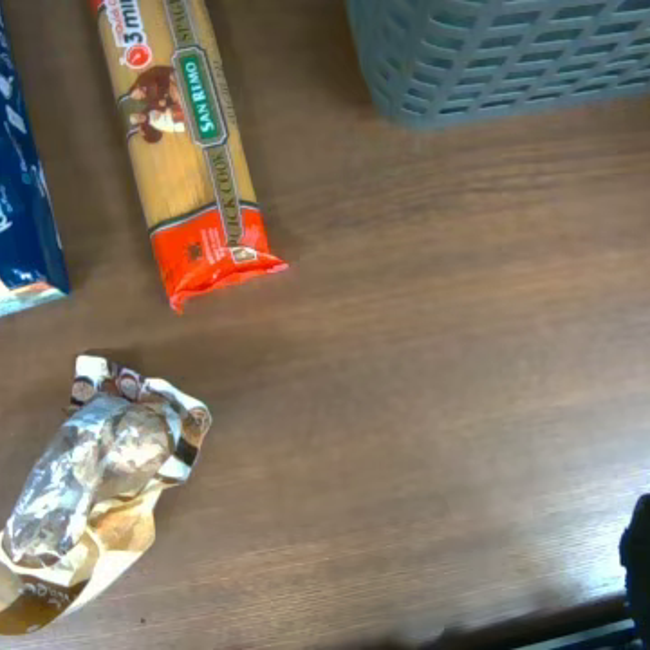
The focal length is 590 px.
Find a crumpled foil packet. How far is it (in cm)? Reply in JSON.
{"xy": [94, 488], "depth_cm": 36.8}
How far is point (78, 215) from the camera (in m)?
0.443
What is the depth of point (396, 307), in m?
0.450
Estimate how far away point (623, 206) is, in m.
0.476
